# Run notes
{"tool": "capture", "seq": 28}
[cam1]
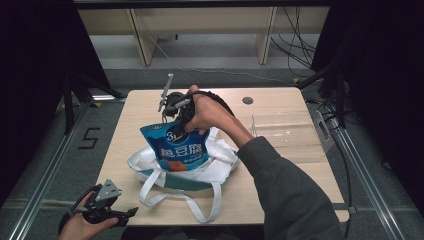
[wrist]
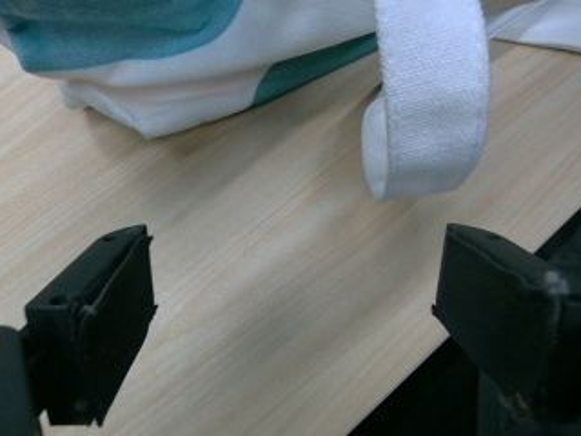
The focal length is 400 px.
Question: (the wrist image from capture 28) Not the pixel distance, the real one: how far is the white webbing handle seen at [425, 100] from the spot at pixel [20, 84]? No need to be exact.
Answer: 20 cm

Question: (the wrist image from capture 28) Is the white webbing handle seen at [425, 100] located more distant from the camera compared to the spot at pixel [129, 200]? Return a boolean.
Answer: False

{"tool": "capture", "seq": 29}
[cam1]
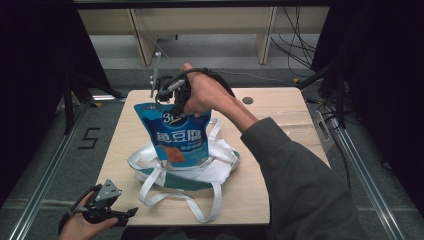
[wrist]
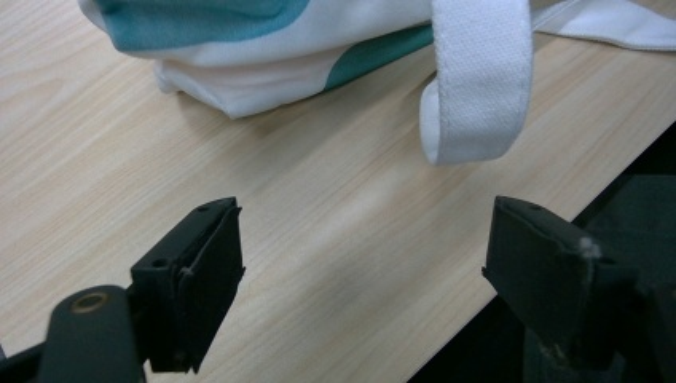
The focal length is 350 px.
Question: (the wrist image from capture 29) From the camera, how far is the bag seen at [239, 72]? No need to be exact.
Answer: 15 cm

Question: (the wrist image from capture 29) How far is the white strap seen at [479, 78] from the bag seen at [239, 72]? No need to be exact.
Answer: 10 cm

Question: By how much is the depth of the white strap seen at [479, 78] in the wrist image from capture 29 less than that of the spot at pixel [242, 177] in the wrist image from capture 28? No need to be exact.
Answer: 9 cm

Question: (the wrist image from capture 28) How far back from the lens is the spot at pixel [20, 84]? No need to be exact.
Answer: 19 cm

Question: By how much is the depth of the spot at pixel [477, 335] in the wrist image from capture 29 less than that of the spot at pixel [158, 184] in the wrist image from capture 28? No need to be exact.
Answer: 3 cm

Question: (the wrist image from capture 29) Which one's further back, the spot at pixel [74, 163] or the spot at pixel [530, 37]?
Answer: The spot at pixel [74, 163]

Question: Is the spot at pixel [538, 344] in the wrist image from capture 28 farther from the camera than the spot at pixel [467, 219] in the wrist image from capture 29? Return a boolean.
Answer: False

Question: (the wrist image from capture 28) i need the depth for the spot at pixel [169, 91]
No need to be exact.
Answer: 15 cm

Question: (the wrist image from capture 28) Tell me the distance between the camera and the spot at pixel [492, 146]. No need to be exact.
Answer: 18 cm

